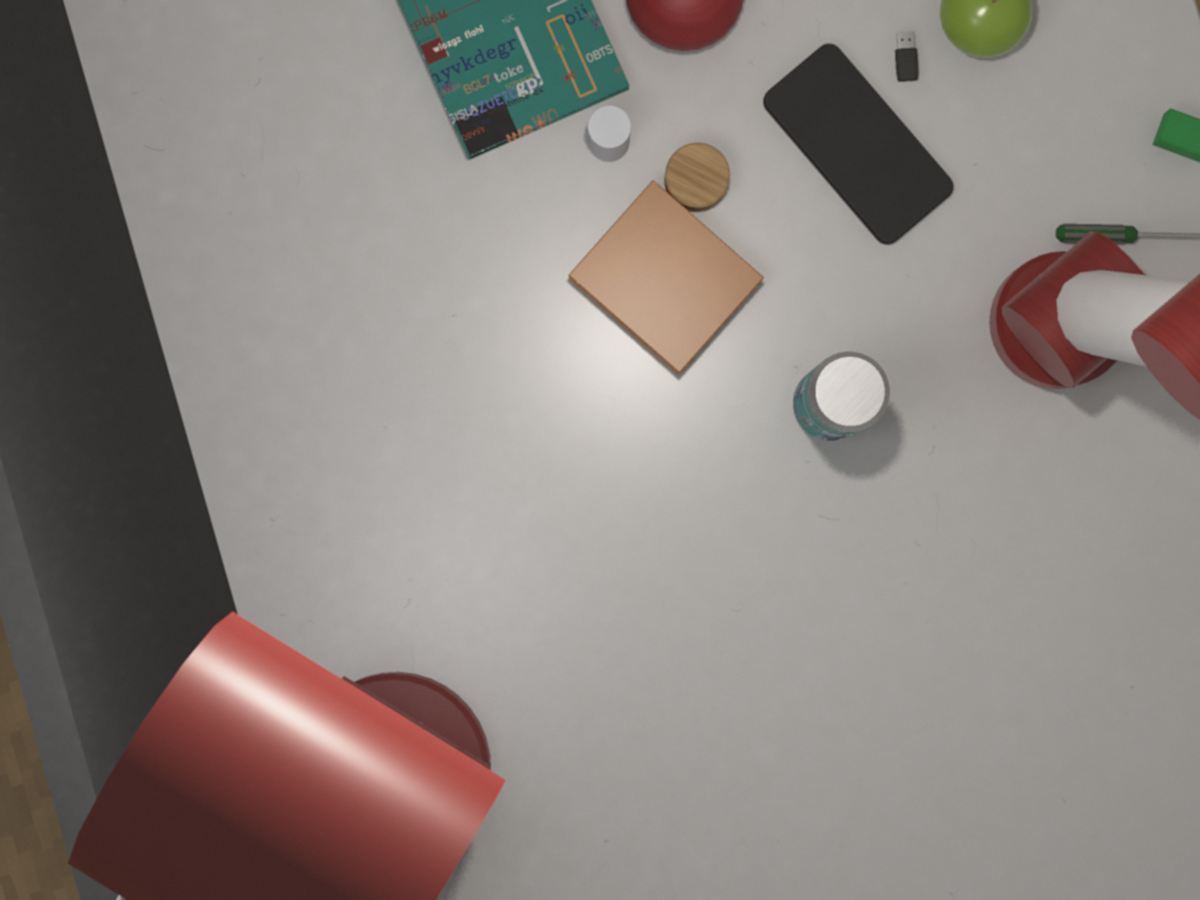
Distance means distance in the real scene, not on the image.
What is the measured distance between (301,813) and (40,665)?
1.234 ft

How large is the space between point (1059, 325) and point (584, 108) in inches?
14.81

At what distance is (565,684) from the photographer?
1.617 meters

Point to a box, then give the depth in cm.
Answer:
[665, 277], 160.1 cm

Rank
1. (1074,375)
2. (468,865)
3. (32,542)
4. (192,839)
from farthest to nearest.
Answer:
(468,865) > (1074,375) > (32,542) > (192,839)

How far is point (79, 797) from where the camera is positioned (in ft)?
3.519

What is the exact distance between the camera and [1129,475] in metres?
1.623

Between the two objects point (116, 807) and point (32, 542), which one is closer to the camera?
point (116, 807)

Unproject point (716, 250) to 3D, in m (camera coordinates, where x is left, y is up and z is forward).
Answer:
(-0.082, 0.140, 1.602)

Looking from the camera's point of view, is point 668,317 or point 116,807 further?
point 668,317

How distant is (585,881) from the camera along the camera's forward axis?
161.2 centimetres

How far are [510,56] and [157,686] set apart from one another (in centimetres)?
56.5

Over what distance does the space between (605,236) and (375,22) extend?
0.230 metres

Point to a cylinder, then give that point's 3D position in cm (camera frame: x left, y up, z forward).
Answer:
[697, 176], at (-6.8, 19.2, 160.6)

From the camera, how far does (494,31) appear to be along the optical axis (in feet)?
5.318

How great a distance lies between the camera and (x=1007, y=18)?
1579mm

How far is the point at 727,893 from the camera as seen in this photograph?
161.1 centimetres

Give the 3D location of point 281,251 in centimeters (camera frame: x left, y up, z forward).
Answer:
(22.7, 14.1, 163.0)

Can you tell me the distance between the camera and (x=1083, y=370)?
4.976ft
